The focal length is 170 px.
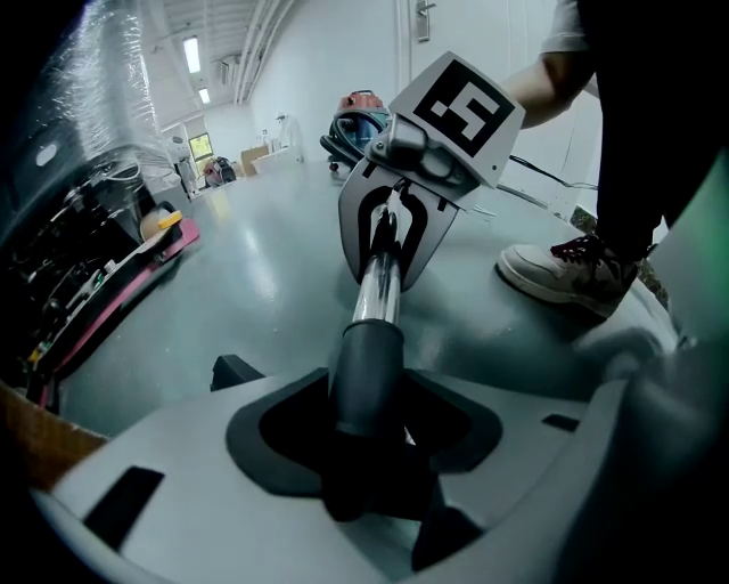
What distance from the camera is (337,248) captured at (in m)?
0.297

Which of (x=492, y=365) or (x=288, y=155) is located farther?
(x=288, y=155)

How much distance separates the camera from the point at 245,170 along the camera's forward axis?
100.48 inches

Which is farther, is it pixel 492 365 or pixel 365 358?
pixel 492 365

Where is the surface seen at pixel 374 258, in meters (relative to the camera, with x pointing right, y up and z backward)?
(0.009, 0.027, -0.152)

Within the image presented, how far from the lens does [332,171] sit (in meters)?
0.928

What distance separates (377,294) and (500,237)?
0.398 metres

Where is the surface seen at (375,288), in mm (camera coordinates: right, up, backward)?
(8, 0, -122)

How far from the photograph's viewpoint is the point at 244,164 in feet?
8.213

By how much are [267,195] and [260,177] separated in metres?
0.792

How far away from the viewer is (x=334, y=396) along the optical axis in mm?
78

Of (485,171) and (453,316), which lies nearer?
(485,171)

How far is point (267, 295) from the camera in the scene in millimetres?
219

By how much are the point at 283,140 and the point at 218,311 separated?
3320 mm

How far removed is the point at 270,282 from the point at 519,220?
70.4cm

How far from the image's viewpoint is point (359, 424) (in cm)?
6.5

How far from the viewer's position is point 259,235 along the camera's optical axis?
35.3 centimetres
